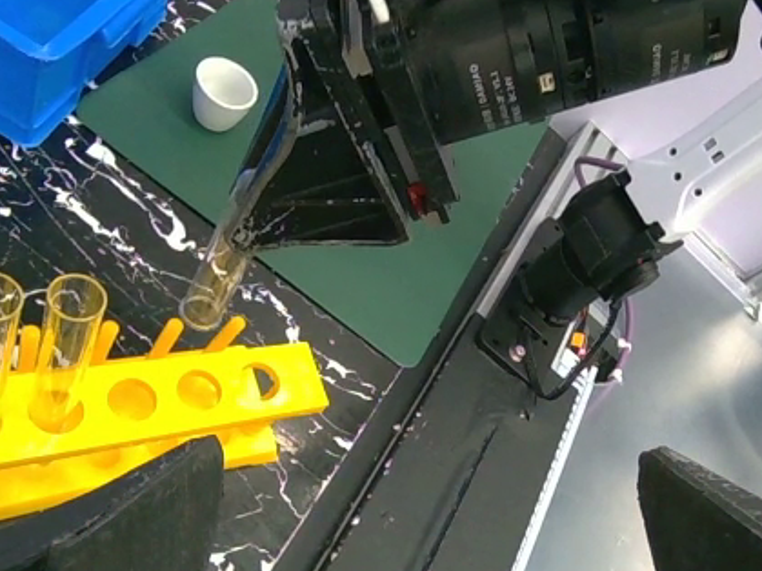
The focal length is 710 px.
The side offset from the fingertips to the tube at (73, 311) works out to 13 centimeters to the left.
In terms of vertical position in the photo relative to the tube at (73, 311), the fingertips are further down.
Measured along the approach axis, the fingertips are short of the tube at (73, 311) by 9 centimeters.
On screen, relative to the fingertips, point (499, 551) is lower.
